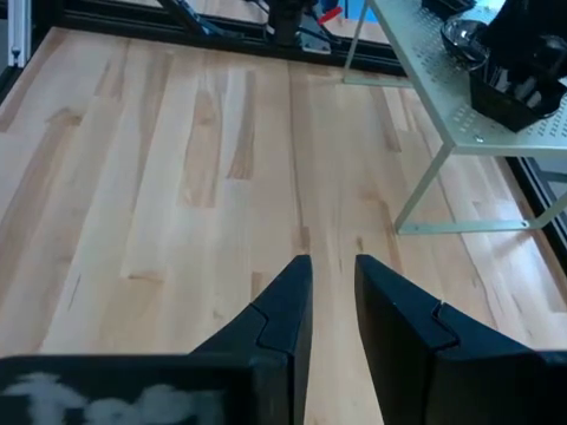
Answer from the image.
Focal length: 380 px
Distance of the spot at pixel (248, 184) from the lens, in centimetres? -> 48.2
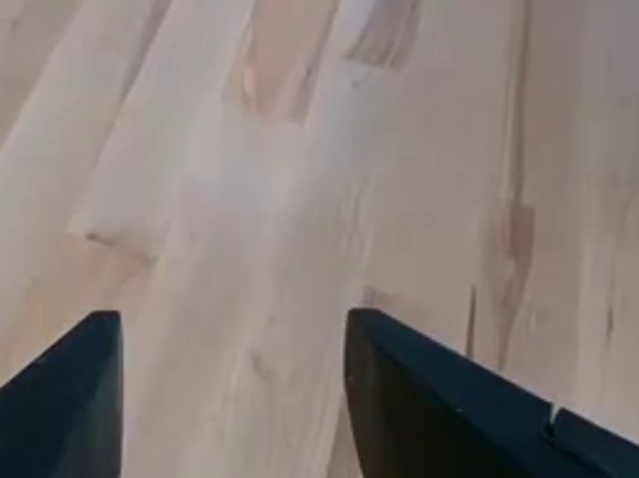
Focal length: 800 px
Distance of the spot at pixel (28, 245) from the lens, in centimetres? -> 33.2
